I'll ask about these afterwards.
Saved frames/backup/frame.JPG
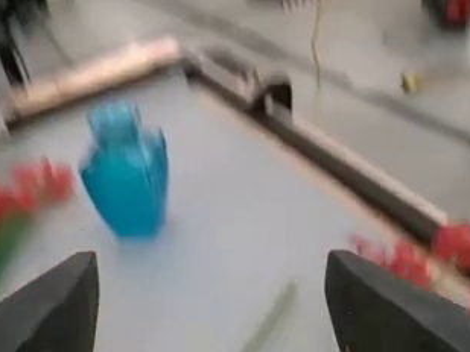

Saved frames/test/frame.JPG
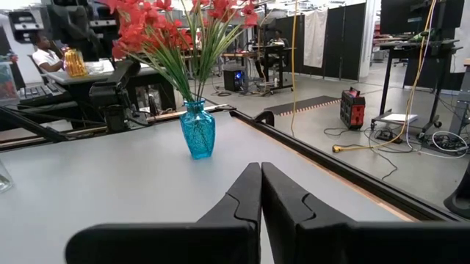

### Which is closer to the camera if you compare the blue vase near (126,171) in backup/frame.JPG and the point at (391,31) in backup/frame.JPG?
The blue vase near (126,171) in backup/frame.JPG.

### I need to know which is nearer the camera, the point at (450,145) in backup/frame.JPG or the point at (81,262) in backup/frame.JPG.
The point at (81,262) in backup/frame.JPG.

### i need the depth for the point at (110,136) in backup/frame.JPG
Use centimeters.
Roughly 43.4 centimetres.

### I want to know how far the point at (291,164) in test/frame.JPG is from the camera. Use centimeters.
Roughly 49.2 centimetres.

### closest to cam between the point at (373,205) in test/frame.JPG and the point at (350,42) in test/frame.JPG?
The point at (373,205) in test/frame.JPG.

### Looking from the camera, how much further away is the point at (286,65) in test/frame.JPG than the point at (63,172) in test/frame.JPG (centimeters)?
Roughly 558.5 centimetres.

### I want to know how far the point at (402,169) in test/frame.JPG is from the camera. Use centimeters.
Roughly 233.0 centimetres.

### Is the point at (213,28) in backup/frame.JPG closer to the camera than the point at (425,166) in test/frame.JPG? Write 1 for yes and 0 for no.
0

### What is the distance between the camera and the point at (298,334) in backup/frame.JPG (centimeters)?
Roughly 39.7 centimetres.

